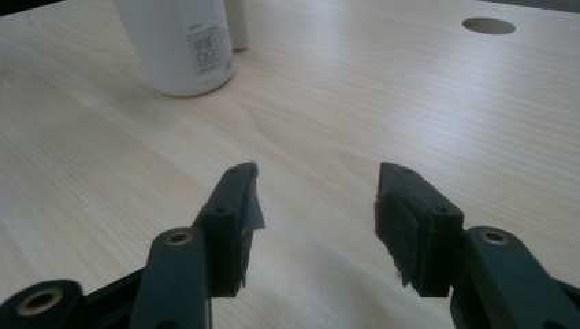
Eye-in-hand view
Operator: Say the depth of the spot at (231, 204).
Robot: 7.4 cm from the camera.
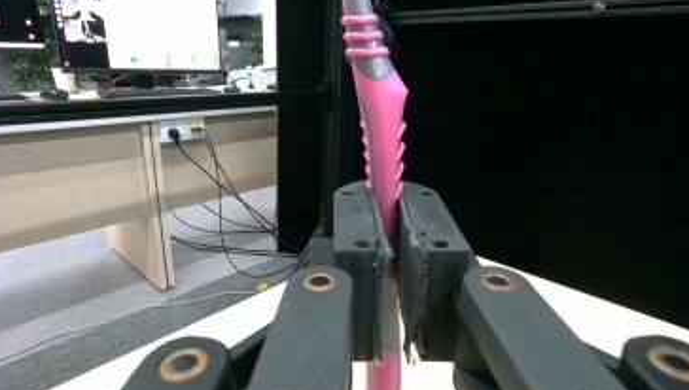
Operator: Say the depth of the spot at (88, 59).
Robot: 144.5 cm from the camera.
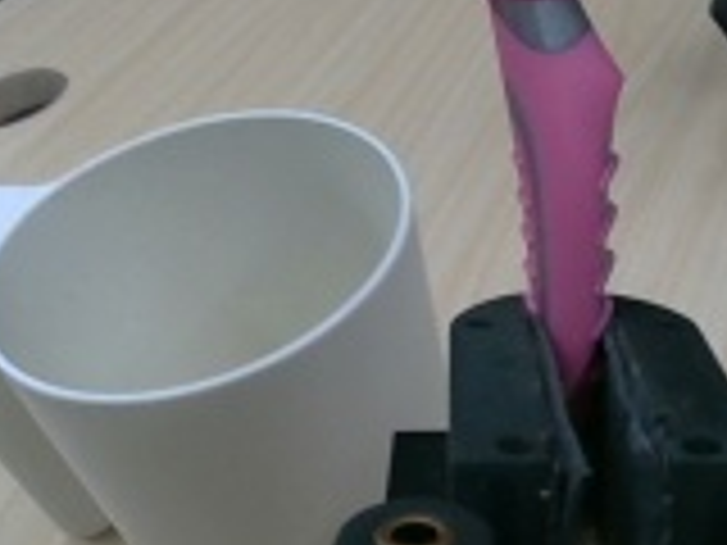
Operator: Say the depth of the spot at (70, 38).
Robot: 49.5 cm from the camera.
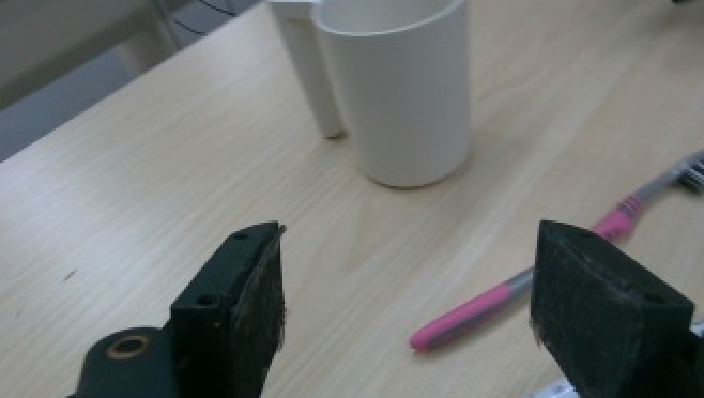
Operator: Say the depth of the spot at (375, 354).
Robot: 19.9 cm from the camera.
